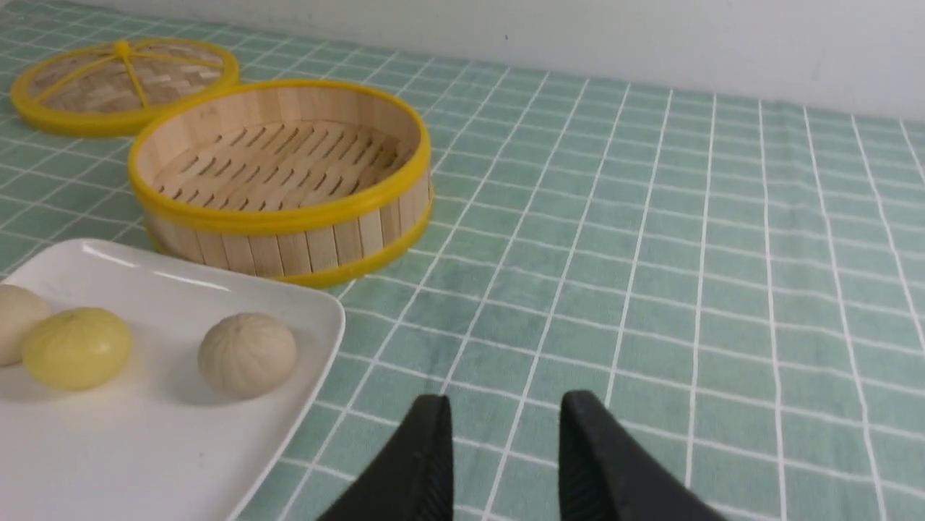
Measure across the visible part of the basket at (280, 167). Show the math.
Physical span ~ 20.4 cm
Edges: (134, 191), (430, 177)
Span in pixels = sqrt((430 - 134)**2 + (191 - 177)**2) = 296 px
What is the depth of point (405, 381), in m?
0.40
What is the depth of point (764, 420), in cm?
38.1
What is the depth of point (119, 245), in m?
0.46
